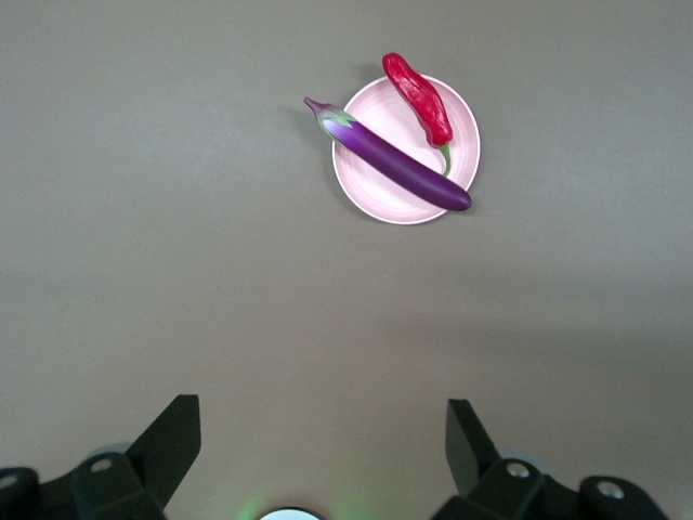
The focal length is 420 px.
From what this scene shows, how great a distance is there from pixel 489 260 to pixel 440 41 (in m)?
0.31

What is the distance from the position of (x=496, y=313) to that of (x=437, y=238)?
0.14 metres

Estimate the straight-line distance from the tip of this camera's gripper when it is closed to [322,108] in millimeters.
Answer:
444

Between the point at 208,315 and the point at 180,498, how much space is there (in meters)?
0.32

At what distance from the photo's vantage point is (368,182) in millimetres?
587

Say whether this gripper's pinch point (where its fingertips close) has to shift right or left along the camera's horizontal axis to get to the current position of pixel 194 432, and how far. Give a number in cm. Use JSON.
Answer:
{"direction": "left", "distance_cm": 4.5}

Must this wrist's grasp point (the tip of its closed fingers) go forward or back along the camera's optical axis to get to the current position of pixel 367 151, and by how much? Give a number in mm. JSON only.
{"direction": "forward", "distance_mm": 371}

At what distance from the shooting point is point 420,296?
62.2 centimetres

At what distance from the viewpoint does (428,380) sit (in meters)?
0.64

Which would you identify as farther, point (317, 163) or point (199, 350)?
point (199, 350)

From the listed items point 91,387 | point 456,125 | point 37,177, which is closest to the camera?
point 456,125

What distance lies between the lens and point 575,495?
0.10m

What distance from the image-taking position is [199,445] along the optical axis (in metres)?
0.15

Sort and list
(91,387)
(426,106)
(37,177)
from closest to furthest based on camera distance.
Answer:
1. (426,106)
2. (37,177)
3. (91,387)

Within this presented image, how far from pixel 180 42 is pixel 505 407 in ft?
2.34

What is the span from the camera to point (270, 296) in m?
0.63

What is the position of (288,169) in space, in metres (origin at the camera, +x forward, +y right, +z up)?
(0.597, -0.087, 0.135)

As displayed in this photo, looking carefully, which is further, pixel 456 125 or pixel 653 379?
pixel 653 379

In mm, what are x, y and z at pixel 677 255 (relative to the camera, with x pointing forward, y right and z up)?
(603, 474, 14)

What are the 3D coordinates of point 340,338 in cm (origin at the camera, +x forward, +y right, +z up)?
(63.6, -1.4, -11.2)

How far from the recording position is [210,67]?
0.58m

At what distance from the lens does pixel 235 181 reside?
0.60m

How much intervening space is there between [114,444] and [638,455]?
32.89 inches

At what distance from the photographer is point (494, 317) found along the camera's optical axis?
2.049 feet

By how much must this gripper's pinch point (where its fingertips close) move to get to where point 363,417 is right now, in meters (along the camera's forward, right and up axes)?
(0.491, 0.031, -0.177)

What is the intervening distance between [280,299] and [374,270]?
146 mm

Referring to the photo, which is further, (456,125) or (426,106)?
(456,125)
